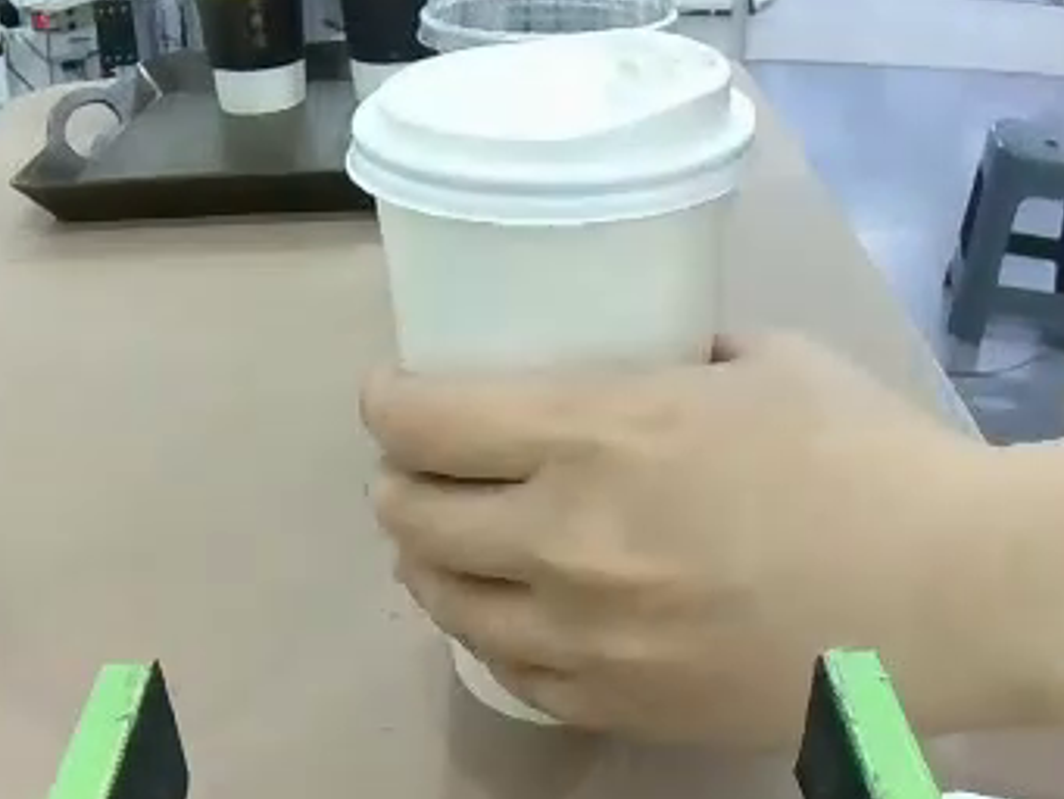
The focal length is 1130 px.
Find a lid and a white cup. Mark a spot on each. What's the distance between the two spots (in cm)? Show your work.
Lid: at (606, 129), depth: about 20.6 cm
White cup: at (550, 179), depth: about 20.5 cm
Difference in the image plane: about 1.4 cm
Depth difference = 20.6 - 20.5 = 0.1 cm
Total distance = sqrt(difference in the image plane^2 + depth difference^2) = sqrt(1.4^2 + 0.1^2) = 1.4 cm
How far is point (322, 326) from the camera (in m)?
0.498
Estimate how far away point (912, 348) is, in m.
0.469
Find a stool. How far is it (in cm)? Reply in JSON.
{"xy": [1028, 163], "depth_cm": 206.1}
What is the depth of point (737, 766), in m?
0.280
